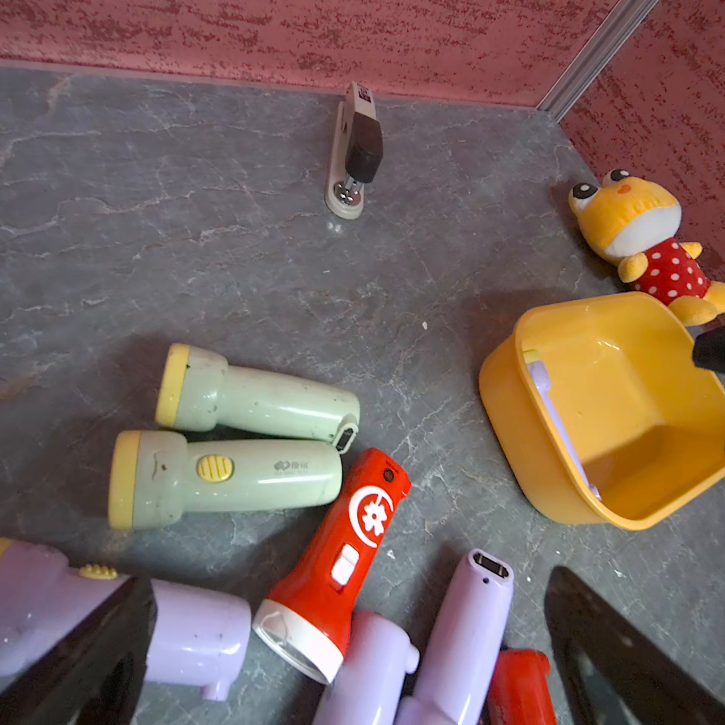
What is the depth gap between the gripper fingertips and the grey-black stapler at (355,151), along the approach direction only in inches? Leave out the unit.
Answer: 12.4
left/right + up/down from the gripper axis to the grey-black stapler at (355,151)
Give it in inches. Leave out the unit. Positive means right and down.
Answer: (+0.2, -3.1)
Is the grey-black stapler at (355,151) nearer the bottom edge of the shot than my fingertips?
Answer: no
